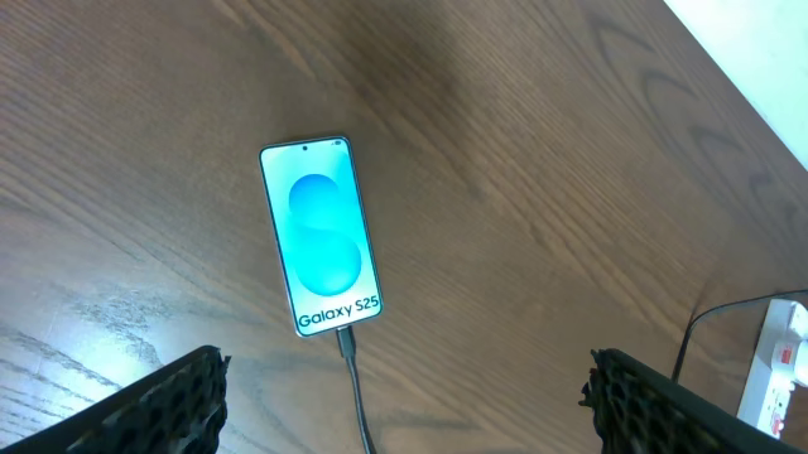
[request] I'm about to grab the phone. How wide is it?
[reply] 2.7 inches
[request] What's the end-to-end length of the phone?
[reply] 5.6 inches
[request] Estimate how far from the lens the phone is.
[reply] 12.1 inches
